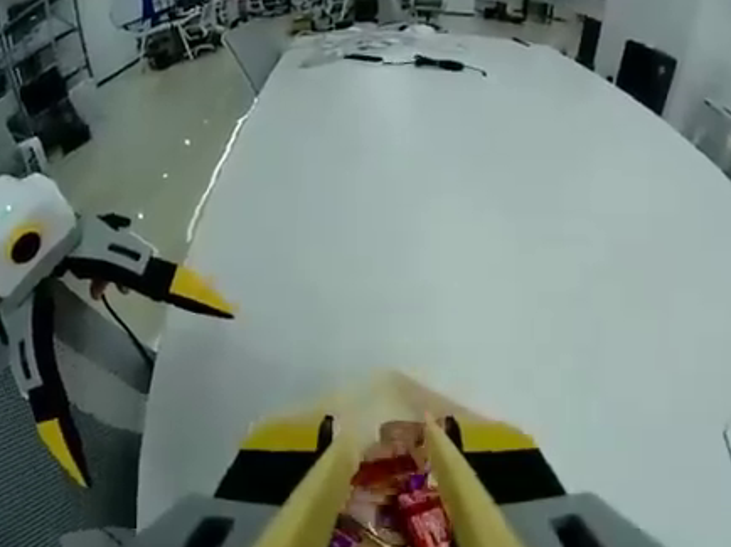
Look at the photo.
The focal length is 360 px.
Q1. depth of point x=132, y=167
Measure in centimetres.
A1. Approximately 220.7 centimetres.

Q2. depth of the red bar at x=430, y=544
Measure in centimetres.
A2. Approximately 17.4 centimetres.

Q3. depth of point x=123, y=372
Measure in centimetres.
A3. Approximately 28.5 centimetres.

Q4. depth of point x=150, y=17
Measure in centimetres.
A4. Approximately 410.8 centimetres.

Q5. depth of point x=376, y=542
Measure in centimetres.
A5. Approximately 17.2 centimetres.

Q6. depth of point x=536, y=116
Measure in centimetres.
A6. Approximately 64.1 centimetres.

